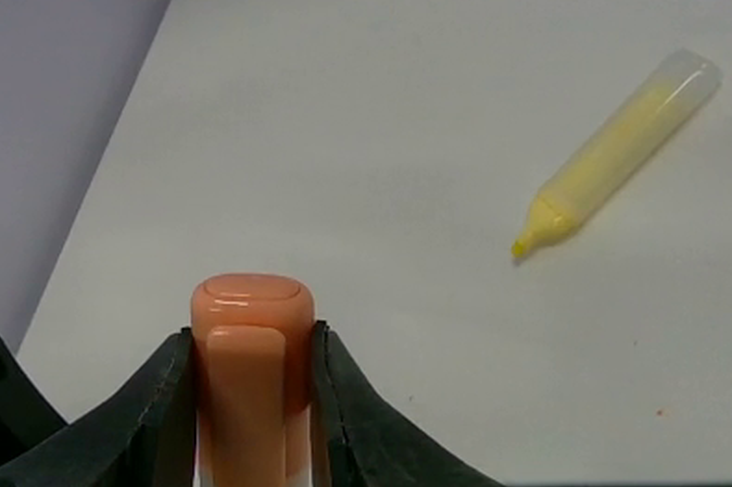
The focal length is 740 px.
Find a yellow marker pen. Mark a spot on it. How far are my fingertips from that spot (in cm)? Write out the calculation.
Where the fingertips would meet: at (256, 353), depth ≈ 14.9 cm
Yellow marker pen: at (688, 78), depth ≈ 27.8 cm
Ahead = object depth - fingertip depth = 27.8 - 14.9 = 12.9 cm
Right of the fingertips ≈ 16.1 cm
Down from the fingertips ≈ -8.8 cm
Straight-line distance = √(ahead² + right² + down²) = √(12.9² + 16.1² + (-8.8)²) = 22.4 cm
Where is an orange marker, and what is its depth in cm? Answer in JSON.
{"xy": [251, 319], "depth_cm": 13.6}
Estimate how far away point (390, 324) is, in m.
0.35
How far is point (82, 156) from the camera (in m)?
0.69
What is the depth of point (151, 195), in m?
0.57
